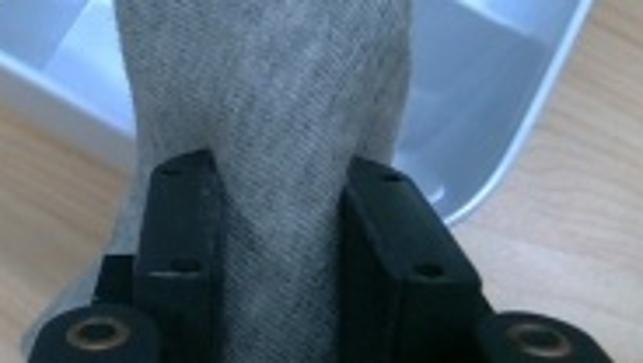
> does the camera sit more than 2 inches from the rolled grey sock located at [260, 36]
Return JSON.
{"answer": true}
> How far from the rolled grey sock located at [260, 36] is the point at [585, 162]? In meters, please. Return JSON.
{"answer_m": 0.199}
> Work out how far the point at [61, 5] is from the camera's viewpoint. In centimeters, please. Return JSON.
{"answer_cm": 21.9}
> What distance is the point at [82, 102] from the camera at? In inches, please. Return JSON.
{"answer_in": 6.3}
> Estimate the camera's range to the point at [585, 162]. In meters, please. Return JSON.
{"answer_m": 0.263}
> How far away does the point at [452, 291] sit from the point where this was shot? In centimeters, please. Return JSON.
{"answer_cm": 7.3}
